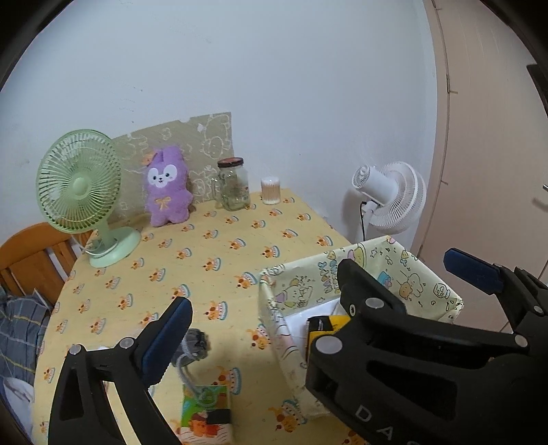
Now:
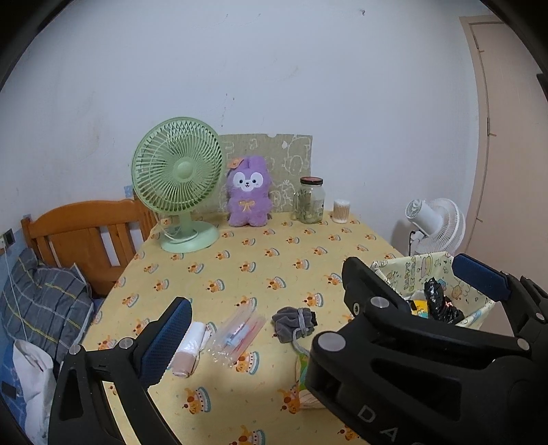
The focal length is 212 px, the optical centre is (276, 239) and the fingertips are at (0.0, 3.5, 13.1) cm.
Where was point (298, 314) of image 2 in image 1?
[182, 339]
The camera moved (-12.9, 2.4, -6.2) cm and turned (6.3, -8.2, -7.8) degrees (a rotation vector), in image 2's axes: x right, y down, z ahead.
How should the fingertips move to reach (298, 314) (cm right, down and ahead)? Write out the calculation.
In image 1: (182, 339)
Lens distortion: too large to triangulate
Depth ~ 28.1 cm
Right of the camera ~ 3.0 cm
Down from the camera ~ 10.5 cm
From the fingertips = (right, down, depth) - fingertips = (3.0, 10.5, 28.1) - (0.0, 3.5, 13.1) = (3.0, 7.0, 15.0) cm
Between the fingers? no
